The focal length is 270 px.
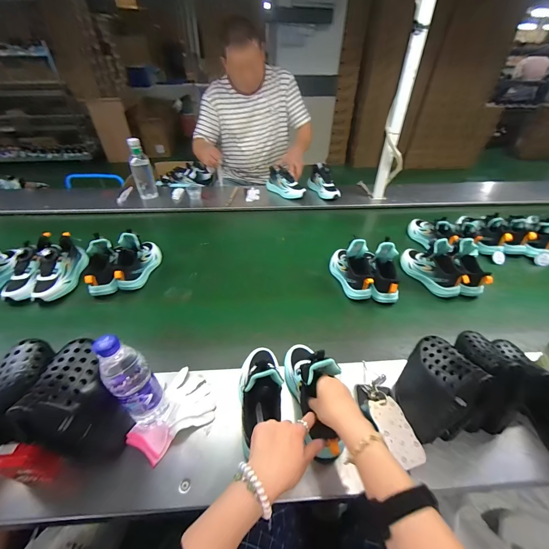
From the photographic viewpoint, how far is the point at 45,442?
0.372 meters

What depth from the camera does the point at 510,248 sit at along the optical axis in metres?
0.948

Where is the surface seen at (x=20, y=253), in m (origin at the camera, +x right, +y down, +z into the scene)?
(-0.727, -0.062, 0.774)

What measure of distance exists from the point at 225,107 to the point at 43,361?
4.485ft

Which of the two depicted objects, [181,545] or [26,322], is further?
[26,322]

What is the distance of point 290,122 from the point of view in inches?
57.17

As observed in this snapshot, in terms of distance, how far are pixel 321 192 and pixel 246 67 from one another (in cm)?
66.7

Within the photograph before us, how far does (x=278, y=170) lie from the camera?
1.240 m

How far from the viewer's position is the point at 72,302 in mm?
783

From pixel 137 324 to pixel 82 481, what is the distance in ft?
1.148

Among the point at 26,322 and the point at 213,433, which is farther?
the point at 26,322

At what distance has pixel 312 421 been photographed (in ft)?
1.400

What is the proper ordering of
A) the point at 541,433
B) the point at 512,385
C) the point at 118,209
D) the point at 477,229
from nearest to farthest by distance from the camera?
the point at 512,385
the point at 541,433
the point at 477,229
the point at 118,209

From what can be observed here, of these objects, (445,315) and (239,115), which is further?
(239,115)

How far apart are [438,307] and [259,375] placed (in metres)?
0.615

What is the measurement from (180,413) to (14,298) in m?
0.596

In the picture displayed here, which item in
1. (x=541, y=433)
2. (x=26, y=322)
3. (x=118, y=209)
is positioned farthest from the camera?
(x=118, y=209)

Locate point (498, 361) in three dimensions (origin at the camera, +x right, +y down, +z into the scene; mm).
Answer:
(355, 138, 429)

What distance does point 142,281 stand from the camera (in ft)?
2.716

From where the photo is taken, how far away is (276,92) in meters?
1.347

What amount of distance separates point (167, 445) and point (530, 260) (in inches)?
48.30

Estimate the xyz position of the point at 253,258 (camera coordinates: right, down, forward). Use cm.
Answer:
(-8.0, -6.0, 101.2)

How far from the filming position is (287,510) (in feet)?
1.646
